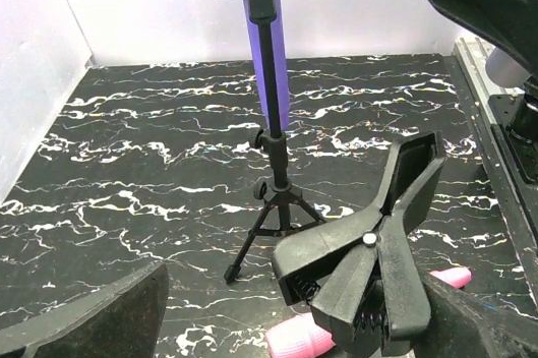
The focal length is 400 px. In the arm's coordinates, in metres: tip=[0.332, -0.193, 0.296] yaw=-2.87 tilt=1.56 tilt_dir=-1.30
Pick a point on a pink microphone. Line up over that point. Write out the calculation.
Pink microphone: pixel (294, 340)
Going straight down, the gripper lands at: (283, 274)
Offset right in the image ≈ -0.011 m (measured in the arm's xy plane; from this camera angle, the point appears right of the landing spot)
Offset up in the image ≈ 0.078 m (measured in the arm's xy plane; from this camera angle, the point appears below the landing spot)
Image right, in the arm's axes = (cos(yaw), sin(yaw)) = (cos(-2.87), sin(-2.87)) = (-0.963, -0.268)
Image up, in the arm's axes = (-sin(yaw), cos(yaw)) = (0.268, -0.963)
Move = offset right × image right + offset up × image up = -0.011 × (-0.963, -0.268) + 0.078 × (0.268, -0.963) = (0.031, -0.072) m
Goal = tip + move = (0.332, -0.193) + (0.031, -0.072) = (0.363, -0.265) m
Distance to move = √(0.031² + (-0.072)²) = 0.078 m
Lined up to begin with (within 0.02 m)? 0.078 ≥ 0.02, so no
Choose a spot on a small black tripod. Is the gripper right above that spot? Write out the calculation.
Small black tripod: pixel (279, 194)
Going straight down, the gripper lands at: (283, 274)
Offset right in the image ≈ -0.022 m
Offset up in the image ≈ 0.218 m
Image right, in the arm's axes = (cos(yaw), sin(yaw)) = (cos(-2.87), sin(-2.87)) = (-0.963, -0.268)
Image up, in the arm's axes = (-sin(yaw), cos(yaw)) = (0.268, -0.963)
Move = offset right × image right + offset up × image up = -0.022 × (-0.963, -0.268) + 0.218 × (0.268, -0.963) = (0.080, -0.204) m
Goal = tip + move = (0.332, -0.193) + (0.080, -0.204) = (0.412, -0.397) m
Distance to move = √(0.080² + (-0.204)²) = 0.219 m
Lined up (within 0.02 m)? 0.219 ≥ 0.02, so no
